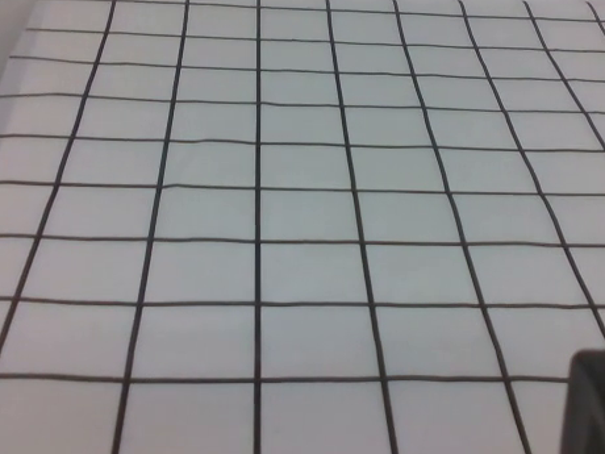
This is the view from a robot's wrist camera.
estimated depth of pixel (499, 3)	62 cm
pixel (62, 420) distance from lens	31 cm
depth reading for pixel (430, 227)	41 cm
